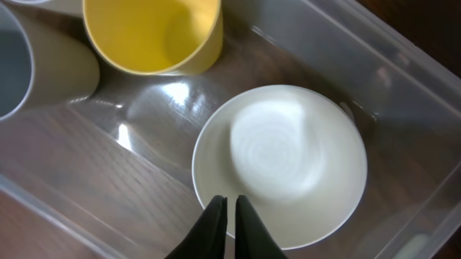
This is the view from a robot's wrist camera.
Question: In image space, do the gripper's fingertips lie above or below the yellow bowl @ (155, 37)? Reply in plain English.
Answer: The gripper's fingertips appear below the yellow bowl @ (155, 37) in the picture.

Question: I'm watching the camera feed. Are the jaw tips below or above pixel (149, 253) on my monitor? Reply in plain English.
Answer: In the picture, the jaw tips are above pixel (149, 253).

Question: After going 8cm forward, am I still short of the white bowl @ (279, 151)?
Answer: yes

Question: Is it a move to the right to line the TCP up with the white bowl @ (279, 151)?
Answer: yes

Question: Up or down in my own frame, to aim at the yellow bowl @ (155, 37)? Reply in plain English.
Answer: Move the hand up.

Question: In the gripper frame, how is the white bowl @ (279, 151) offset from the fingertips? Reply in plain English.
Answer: It's 4.7cm right, 3.9cm down and 11.8cm forward.

